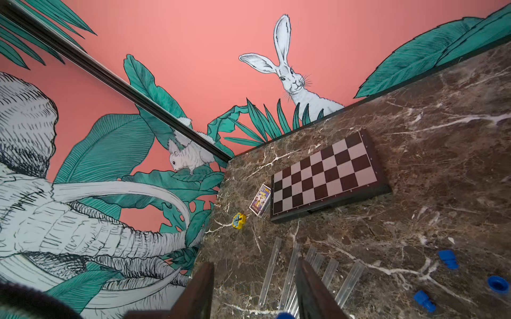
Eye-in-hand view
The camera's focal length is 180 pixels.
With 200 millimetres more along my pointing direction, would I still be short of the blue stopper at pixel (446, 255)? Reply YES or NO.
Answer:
NO.
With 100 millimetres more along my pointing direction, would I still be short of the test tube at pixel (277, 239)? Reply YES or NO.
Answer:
YES.
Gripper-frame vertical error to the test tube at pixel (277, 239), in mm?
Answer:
284 millimetres down.
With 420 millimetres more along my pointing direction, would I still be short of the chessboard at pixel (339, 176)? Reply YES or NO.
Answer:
NO.
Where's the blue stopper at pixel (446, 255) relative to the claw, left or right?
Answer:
Right.
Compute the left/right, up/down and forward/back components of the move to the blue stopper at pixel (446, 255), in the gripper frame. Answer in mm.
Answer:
264 millimetres to the right; 126 millimetres down; 106 millimetres forward.
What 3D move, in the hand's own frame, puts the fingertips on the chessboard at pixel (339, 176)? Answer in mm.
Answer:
190 millimetres to the right; 113 millimetres down; 282 millimetres forward.
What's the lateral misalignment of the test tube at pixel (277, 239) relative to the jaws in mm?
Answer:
62 millimetres to the right.
